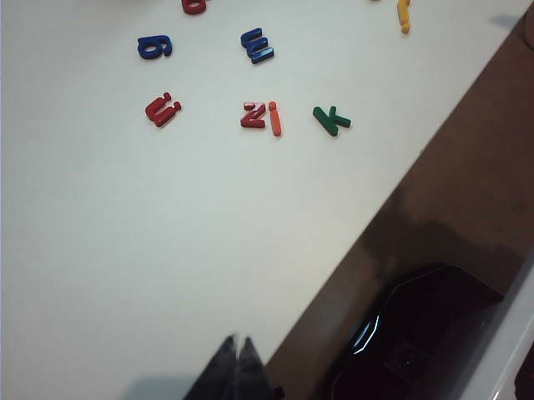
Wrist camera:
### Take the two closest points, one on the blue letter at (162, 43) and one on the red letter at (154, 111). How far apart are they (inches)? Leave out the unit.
1.7

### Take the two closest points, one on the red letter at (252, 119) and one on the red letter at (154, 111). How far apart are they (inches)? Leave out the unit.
2.3

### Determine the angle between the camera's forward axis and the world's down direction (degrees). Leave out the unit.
20

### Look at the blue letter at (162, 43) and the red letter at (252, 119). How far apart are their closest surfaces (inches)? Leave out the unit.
3.7

